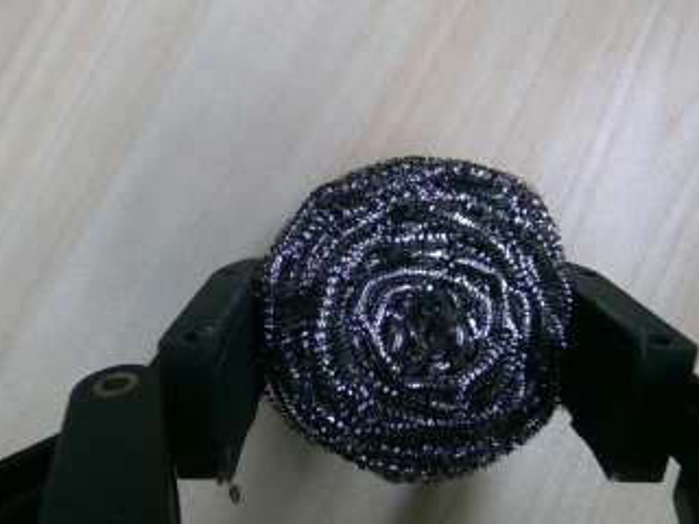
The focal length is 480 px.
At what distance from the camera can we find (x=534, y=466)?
4.49 inches

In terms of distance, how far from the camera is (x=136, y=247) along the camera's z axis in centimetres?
11.7

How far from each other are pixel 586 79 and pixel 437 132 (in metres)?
0.04

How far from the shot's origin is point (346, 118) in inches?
4.72

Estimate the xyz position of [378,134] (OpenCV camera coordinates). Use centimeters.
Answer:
(0.8, -3.2, 12.0)

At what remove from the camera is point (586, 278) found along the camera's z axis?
91 millimetres

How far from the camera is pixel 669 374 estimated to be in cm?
6.8

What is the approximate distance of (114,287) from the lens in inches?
4.59

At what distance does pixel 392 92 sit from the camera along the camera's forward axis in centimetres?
12.1

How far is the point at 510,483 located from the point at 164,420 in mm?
88

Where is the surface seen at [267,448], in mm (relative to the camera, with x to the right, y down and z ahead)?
(-20, 45, 114)

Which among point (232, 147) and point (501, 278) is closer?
point (501, 278)

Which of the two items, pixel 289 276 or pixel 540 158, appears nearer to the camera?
pixel 289 276

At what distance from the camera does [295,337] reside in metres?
0.08

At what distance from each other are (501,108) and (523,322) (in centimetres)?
6.4

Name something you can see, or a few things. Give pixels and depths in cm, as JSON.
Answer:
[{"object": "round steel scrubber", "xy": [413, 332], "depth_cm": 8.0}]

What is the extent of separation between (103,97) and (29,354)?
6.6cm
